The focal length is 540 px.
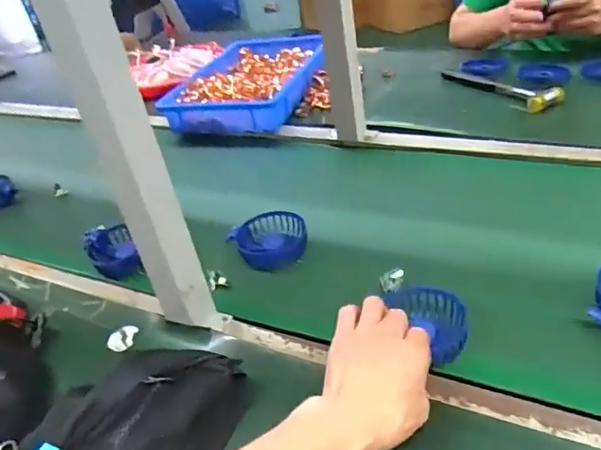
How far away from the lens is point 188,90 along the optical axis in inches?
40.03

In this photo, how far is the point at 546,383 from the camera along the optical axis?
756mm

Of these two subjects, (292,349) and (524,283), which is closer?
(292,349)

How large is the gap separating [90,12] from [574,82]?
807 mm

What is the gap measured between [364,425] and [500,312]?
49.9 cm

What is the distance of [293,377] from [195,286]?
137mm

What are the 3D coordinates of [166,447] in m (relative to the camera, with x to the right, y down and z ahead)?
(-0.109, 0.180, 0.441)

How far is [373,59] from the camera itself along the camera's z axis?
3.677ft

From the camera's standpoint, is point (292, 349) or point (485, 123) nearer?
point (292, 349)

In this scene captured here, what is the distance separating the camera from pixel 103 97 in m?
0.425

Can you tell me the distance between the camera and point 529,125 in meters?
0.966

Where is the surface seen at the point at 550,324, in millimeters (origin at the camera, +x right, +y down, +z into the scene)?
(362, 145, 780)

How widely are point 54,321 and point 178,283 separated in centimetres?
18.3

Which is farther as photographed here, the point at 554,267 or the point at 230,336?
the point at 554,267

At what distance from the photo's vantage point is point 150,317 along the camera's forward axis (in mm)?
595

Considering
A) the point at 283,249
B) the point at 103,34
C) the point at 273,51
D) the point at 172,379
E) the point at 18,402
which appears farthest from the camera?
the point at 273,51

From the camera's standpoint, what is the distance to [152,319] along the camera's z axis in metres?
0.592

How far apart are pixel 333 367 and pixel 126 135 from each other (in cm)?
25.2

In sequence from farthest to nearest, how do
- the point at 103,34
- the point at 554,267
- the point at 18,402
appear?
the point at 554,267 → the point at 18,402 → the point at 103,34

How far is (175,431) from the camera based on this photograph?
0.447 m

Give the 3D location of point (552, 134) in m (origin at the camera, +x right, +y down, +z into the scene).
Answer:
(0.445, -0.161, 0.953)

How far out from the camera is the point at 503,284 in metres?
0.806

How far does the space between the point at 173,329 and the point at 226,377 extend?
123 mm
